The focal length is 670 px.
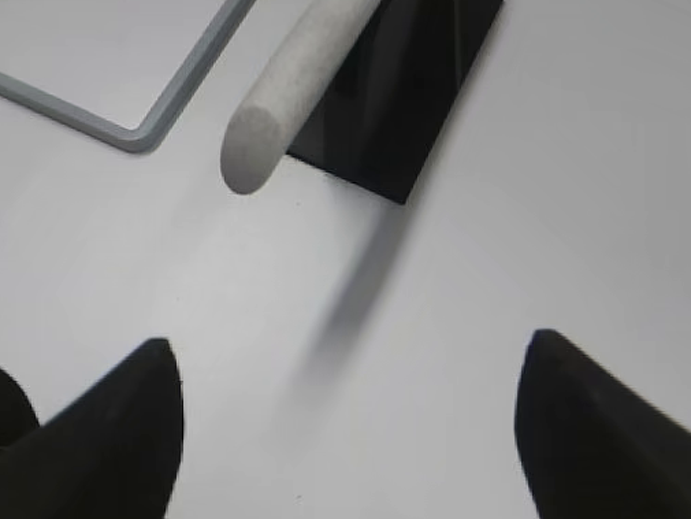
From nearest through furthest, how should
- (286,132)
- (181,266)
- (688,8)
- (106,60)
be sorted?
1. (286,132)
2. (181,266)
3. (106,60)
4. (688,8)

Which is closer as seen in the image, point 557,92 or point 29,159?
point 29,159

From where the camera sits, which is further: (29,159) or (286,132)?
(29,159)

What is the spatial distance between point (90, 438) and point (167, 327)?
0.242 metres

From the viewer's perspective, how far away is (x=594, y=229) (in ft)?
1.153

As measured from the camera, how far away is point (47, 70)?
1.198ft

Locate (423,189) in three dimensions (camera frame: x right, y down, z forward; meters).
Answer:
(0.042, -0.037, 0.355)

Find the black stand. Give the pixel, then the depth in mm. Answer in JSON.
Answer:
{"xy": [398, 84], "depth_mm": 340}

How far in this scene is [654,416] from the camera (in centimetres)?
8.9

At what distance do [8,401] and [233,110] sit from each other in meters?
0.181

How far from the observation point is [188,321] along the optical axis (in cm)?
32.4

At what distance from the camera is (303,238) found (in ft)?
1.122

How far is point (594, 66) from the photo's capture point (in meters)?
0.388

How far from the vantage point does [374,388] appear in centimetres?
31.7

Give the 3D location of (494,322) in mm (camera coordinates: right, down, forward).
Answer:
(74, 31, 331)

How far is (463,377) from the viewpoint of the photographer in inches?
12.62

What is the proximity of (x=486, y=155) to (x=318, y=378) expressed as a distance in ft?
0.498

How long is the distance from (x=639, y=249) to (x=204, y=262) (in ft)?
0.734
